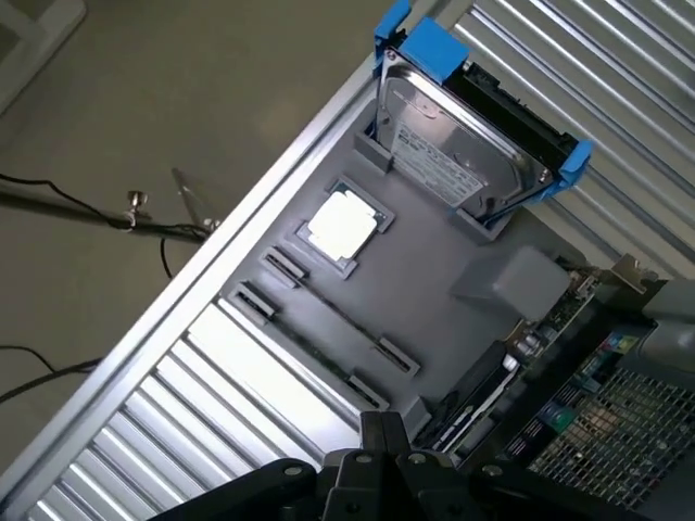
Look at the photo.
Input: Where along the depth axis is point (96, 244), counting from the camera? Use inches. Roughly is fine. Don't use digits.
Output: forty-seven inches
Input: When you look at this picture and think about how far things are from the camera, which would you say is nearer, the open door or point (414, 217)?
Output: can't see any open door
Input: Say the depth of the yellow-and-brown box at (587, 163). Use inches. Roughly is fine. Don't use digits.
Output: no yellow-and-brown box visible
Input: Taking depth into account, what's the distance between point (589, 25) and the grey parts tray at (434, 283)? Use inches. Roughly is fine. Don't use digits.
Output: ten inches
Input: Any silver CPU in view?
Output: yes
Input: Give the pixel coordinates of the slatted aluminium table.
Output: (251, 380)
